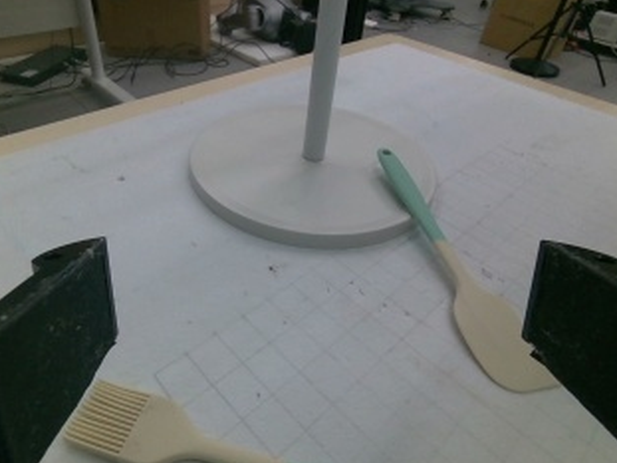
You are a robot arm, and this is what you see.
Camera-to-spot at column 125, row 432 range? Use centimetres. Around 18.5 cm.
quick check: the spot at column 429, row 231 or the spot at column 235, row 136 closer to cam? The spot at column 429, row 231.
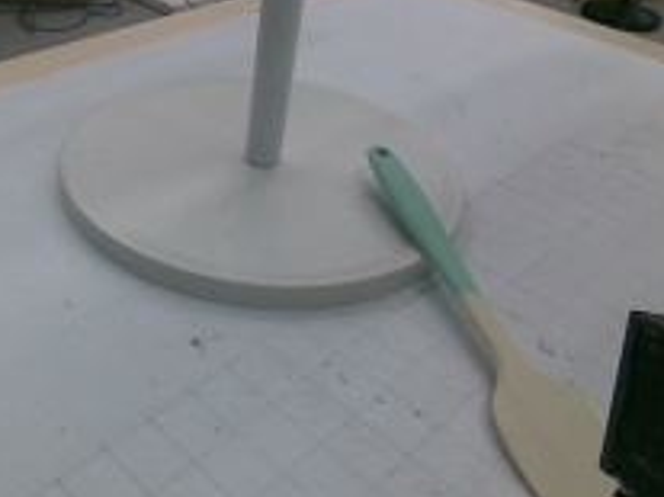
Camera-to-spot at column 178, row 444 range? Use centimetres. Around 23.2 cm.
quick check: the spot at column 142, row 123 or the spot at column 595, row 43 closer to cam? The spot at column 142, row 123.
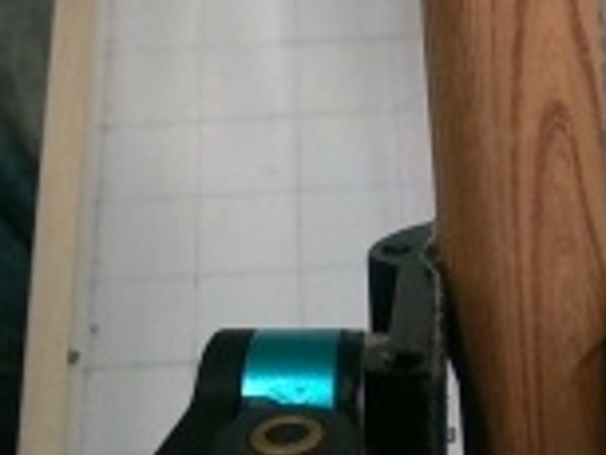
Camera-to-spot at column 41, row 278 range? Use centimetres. Around 20.8 cm.
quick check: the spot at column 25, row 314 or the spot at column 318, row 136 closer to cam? The spot at column 318, row 136.
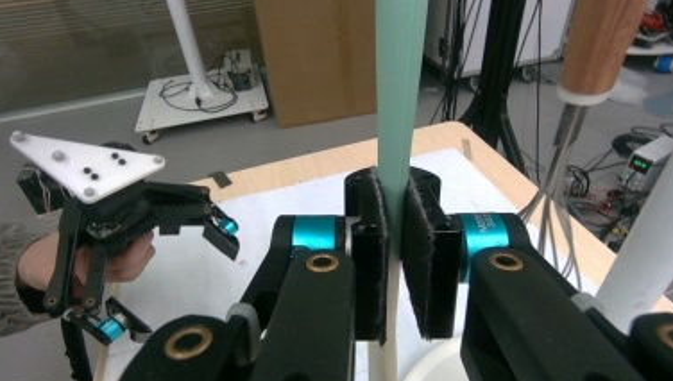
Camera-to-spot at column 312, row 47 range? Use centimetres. Around 180.7 cm.
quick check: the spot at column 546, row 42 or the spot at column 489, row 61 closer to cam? The spot at column 489, row 61.
